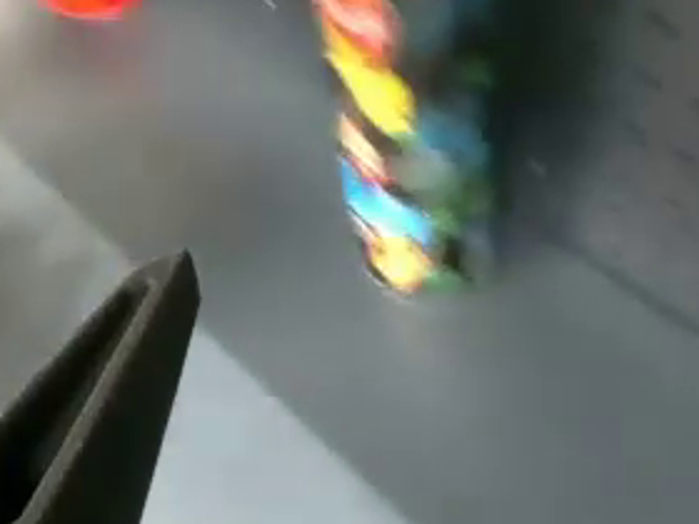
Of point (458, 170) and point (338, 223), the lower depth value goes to point (458, 170).
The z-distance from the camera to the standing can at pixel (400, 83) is 28 cm.
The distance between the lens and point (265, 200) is 44 cm.
